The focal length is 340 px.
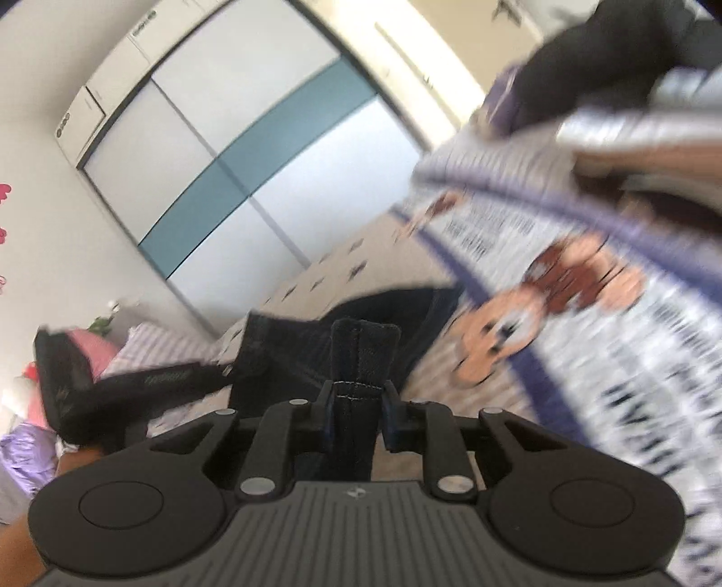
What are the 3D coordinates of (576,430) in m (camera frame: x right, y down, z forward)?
(0.160, 0.091, 0.194)

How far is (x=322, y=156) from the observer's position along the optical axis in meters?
1.602

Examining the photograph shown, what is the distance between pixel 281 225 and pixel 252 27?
3.855 feet

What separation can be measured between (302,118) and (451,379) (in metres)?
1.615

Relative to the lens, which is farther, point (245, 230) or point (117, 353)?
point (245, 230)

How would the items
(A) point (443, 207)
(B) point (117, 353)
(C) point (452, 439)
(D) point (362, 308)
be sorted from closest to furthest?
(C) point (452, 439), (D) point (362, 308), (A) point (443, 207), (B) point (117, 353)

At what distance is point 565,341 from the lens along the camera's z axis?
261 mm

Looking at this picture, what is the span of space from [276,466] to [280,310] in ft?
3.501

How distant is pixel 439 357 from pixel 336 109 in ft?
5.118

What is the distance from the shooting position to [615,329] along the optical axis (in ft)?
0.734

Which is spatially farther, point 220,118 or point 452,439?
point 220,118

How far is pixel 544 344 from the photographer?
277 millimetres

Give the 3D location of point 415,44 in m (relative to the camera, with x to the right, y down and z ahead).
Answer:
(0.453, -1.993, 1.957)

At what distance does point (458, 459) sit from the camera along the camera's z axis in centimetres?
6.5

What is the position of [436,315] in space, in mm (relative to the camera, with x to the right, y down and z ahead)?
(106, 12, 436)

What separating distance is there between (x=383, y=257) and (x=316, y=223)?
1005mm

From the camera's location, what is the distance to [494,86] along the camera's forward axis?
0.744m

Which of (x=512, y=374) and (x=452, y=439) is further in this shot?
(x=512, y=374)

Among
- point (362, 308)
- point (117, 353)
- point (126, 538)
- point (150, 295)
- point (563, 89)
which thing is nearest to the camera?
point (126, 538)

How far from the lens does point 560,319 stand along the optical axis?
28.3 cm

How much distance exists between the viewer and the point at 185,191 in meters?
1.654

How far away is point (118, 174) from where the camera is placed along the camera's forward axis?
1.584m

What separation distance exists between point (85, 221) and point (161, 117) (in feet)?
2.479
